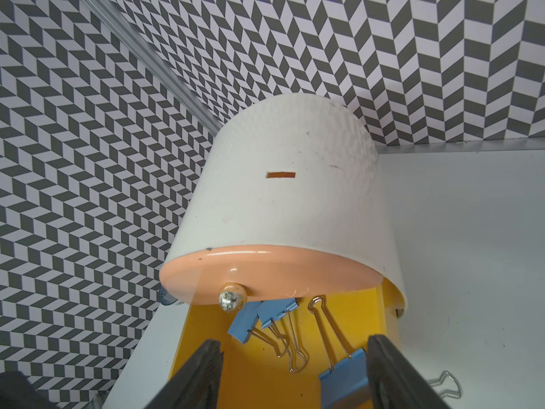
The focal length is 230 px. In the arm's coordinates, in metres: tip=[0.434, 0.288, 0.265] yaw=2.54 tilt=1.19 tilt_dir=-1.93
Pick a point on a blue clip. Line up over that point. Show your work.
Blue clip: at (342, 379)
Where the gripper would land: (395, 382)
Offset right in the picture ≈ -0.022 m
Offset up in the picture ≈ -0.003 m
Picture right, in the arm's axes = (cos(yaw), sin(yaw)) = (cos(2.54), sin(2.54)) = (-0.824, 0.566)
Picture up, in the arm's axes = (-sin(yaw), cos(yaw)) = (-0.566, -0.824)
Move = offset right × picture right + offset up × picture up = -0.022 × (-0.824, 0.566) + (-0.003) × (-0.566, -0.824) = (0.020, -0.010) m
New position = tip + move = (0.434, 0.288) + (0.020, -0.010) = (0.454, 0.278) m
Distance to move = √(0.020² + (-0.010)²) = 0.022 m
Lined up before moving (within 0.02 m)? 0.022 ≥ 0.02, so no
